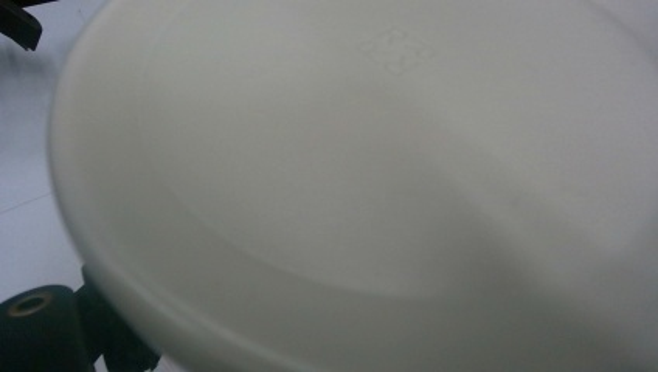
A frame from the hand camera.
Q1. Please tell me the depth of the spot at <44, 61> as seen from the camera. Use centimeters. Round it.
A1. approximately 28 centimeters

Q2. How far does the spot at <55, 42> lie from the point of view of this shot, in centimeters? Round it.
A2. approximately 29 centimeters

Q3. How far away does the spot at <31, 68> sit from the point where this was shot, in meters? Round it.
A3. approximately 0.28 meters

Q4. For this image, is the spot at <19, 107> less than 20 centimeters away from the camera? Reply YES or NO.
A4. NO

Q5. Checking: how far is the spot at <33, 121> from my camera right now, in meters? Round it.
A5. approximately 0.24 meters

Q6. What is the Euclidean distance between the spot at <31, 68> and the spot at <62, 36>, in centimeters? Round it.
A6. approximately 5 centimeters

